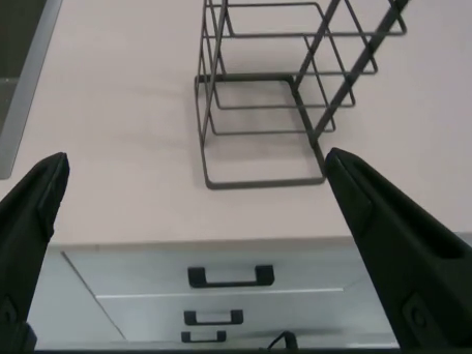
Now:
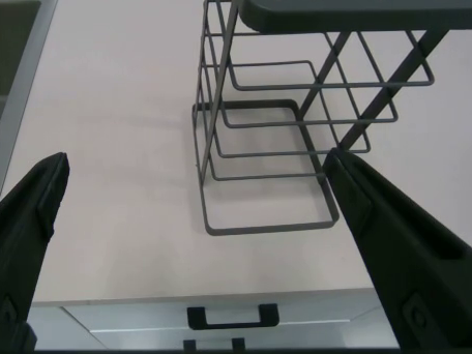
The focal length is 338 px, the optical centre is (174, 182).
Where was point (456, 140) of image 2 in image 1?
[443, 110]
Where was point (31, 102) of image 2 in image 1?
[42, 75]
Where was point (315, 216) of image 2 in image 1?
[306, 172]
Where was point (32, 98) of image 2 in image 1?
[43, 71]
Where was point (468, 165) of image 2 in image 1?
[453, 132]
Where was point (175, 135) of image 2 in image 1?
[177, 103]
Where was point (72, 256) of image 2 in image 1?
[82, 207]
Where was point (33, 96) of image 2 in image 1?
[44, 70]
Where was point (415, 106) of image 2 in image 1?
[405, 80]
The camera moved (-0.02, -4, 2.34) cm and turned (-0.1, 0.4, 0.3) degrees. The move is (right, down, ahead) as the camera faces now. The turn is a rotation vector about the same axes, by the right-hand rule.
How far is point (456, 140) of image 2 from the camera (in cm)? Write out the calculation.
In image 1: (443, 110)
Lens distortion: too large to triangulate
Estimated depth ~ 36.6 cm
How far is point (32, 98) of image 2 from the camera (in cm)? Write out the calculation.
In image 1: (43, 71)
Lens distortion: small
Without the rotation = (43, 71) rotated by (0.1, -0.4, -0.3) degrees = (40, 71)
Shift in y = 71 - 98 = -27 px
Pixels from centre = 71 - 182 = -111 px
Depth = (focal length * move down - pixels from centre * move ahead) / shift = (338 * (-4) - (-111) * 2.34) / (-27) = (-1352 - (-259.74)) / (-27) = -1092.26 / (-27) = 40.5 cm
